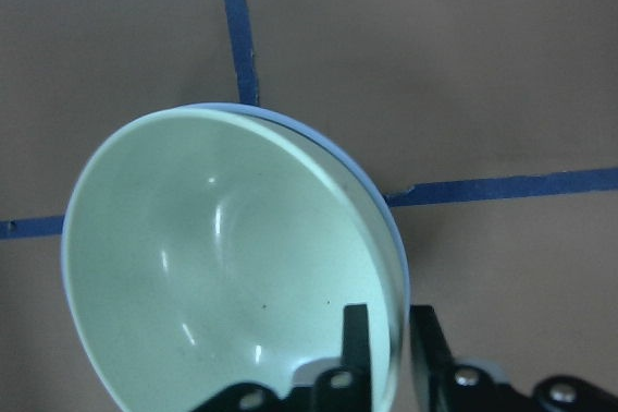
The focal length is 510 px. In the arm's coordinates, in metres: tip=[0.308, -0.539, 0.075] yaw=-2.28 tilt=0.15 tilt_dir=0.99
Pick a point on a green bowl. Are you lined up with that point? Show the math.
Green bowl: at (223, 231)
Going straight down, the gripper lands at: (387, 337)
Offset right in the picture ≈ -0.079 m
Offset up in the picture ≈ 0.015 m
Picture right, in the arm's axes = (cos(yaw), sin(yaw)) = (cos(-2.28), sin(-2.28)) = (-0.651, -0.759)
Picture up, in the arm's axes = (-sin(yaw), cos(yaw)) = (0.759, -0.651)
Move = offset right × picture right + offset up × picture up = -0.079 × (-0.651, -0.759) + 0.015 × (0.759, -0.651) = (0.063, 0.050) m
Goal = tip + move = (0.308, -0.539) + (0.063, 0.050) = (0.371, -0.489) m
Distance to move = √(0.063² + 0.050²) = 0.080 m
Lined up (within 0.02 m)? 0.080 ≥ 0.02, so no
